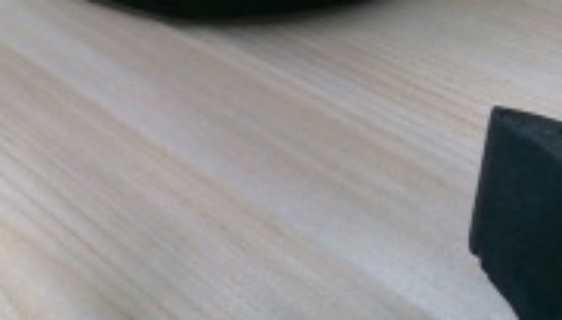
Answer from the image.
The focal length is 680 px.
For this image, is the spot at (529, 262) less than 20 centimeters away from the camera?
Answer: Yep
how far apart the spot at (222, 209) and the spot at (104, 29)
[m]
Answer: 0.065 meters
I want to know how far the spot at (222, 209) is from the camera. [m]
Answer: 0.141 meters
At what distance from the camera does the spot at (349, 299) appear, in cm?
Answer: 12.9 centimeters
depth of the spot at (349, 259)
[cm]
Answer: 13.3 centimeters
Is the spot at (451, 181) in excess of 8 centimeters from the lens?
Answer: Yep
